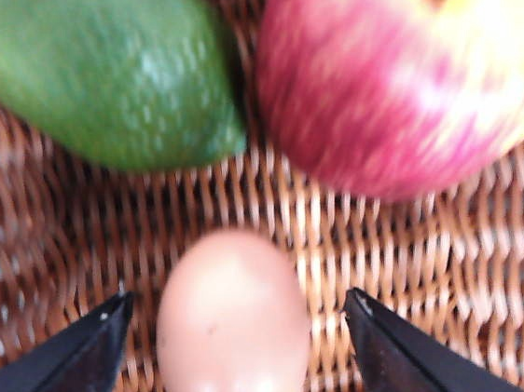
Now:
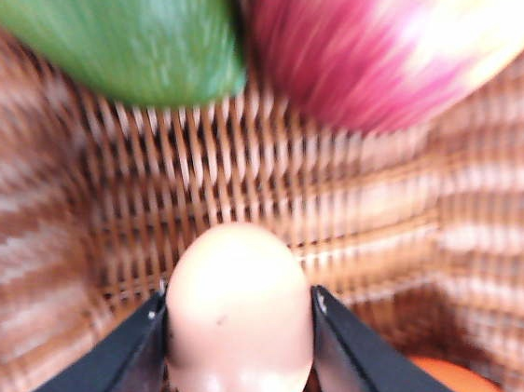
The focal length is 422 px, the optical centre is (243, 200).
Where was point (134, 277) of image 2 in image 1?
hidden
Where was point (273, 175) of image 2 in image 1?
[276, 234]
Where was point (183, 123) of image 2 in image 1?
[179, 186]
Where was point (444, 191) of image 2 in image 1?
[455, 257]
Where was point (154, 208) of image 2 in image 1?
[144, 271]
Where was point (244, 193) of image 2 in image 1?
hidden
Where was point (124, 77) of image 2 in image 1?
[116, 141]
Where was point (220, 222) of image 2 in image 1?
hidden
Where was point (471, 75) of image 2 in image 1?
[494, 146]
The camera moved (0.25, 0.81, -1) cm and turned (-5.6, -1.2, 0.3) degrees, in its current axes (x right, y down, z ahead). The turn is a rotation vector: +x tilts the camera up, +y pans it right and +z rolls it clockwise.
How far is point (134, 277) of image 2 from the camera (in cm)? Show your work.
Same point in image 1: hidden, so can't triangulate
Estimated depth ≈ 16.0 cm
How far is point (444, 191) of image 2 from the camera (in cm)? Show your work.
Same point in image 1: (455, 257)
Lens distortion: small
With the camera's turn undone = (455, 257) rotated by (5.6, 1.2, -0.3) degrees = (465, 215)
Parallax in y = 215 - 191 = 24 px
Pixels from centre = 215 - 200 = 15 px
Depth = (focal length · move down - pixels from centre · move ahead) / parallax = (422 · 0.81 - 15 · (-1)) / 24 = (341.82 - (-15)) / 24 = 356.82 / 24 = 14.9 cm
